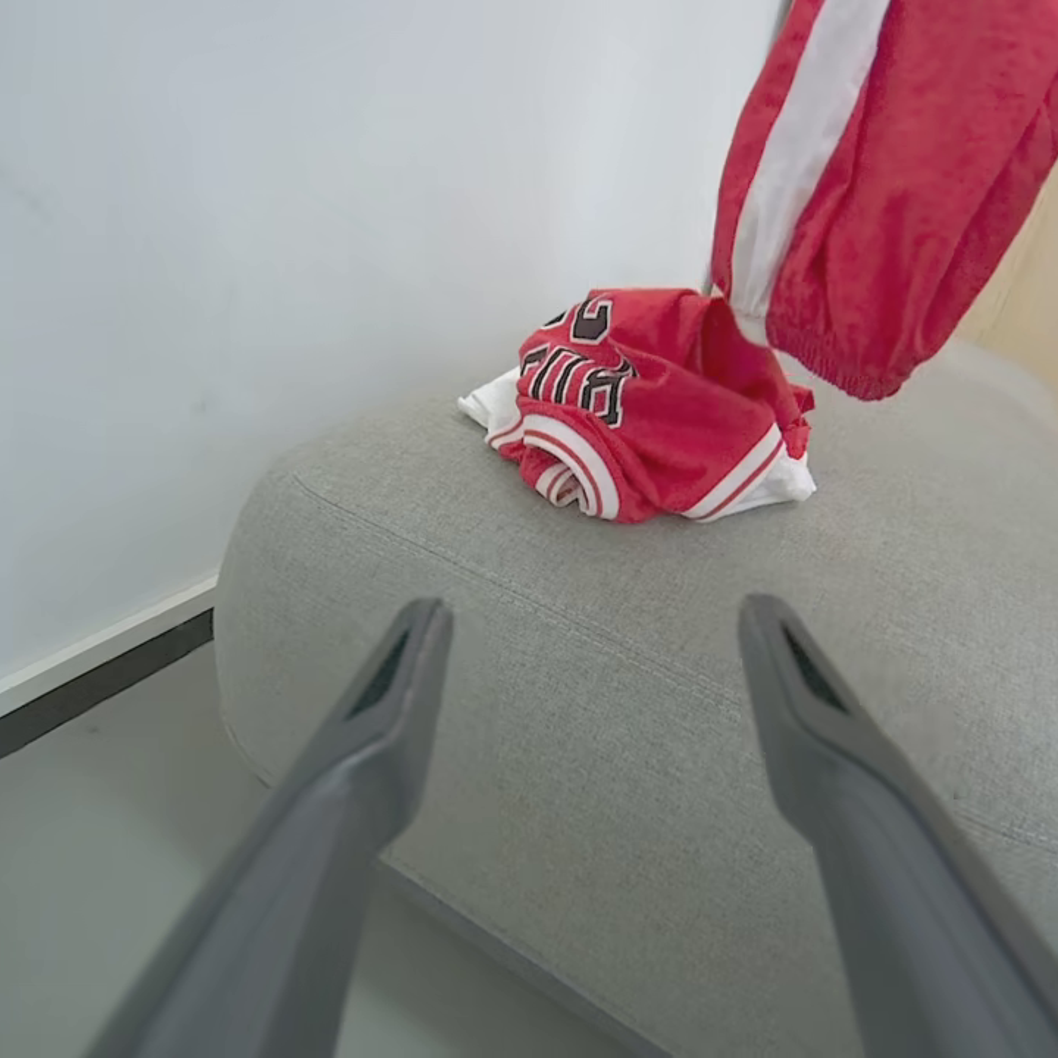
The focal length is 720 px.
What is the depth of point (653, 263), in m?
1.30
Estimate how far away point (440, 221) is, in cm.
77.8
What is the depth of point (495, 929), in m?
0.43
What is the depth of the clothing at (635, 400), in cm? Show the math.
Actual size: about 12.5 cm
Edges: (634, 289), (638, 520)
Size in pixels = sqrt((638 - 634)^2 + (520 - 289)^2) = 231 px
Distance from the camera = focal length * actual size / size in pixels = 720 * 12.5 / 231 = 39.0 cm
